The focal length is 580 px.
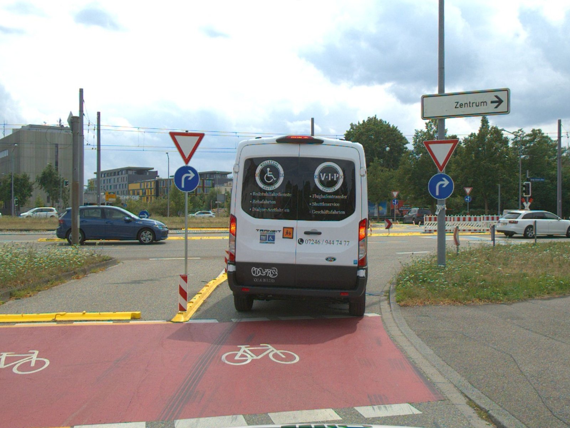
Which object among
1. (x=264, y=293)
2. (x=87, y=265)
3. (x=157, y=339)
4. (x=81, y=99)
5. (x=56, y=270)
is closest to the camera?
(x=157, y=339)

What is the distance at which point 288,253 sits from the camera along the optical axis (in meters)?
7.66

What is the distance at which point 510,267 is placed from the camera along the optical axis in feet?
45.4

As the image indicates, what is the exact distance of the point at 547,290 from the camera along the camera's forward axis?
10.9 m

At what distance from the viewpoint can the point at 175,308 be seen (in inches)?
352

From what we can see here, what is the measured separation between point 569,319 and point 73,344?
671 centimetres

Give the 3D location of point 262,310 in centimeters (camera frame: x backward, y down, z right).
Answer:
(-900, 143, -35)

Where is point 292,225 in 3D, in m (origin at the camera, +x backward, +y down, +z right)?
(-7.69, 0.15, 0.10)

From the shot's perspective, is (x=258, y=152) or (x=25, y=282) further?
(x=25, y=282)

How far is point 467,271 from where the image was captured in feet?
39.0

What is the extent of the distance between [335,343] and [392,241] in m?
19.6

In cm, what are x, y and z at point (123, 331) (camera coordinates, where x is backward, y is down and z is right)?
(-729, 141, -203)

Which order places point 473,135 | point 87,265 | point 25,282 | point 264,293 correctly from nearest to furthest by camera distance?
point 264,293 < point 25,282 < point 87,265 < point 473,135

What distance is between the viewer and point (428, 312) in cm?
896

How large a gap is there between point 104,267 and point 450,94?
30.6ft

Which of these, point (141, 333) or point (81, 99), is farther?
point (81, 99)

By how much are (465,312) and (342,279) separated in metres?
2.52

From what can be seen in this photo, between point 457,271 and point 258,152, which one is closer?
point 258,152

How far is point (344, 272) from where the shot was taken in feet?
24.9

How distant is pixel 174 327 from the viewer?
7.55 meters

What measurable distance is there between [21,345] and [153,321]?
5.93 feet

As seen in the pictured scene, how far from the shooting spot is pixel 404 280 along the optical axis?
11.5 metres

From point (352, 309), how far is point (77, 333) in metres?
3.75
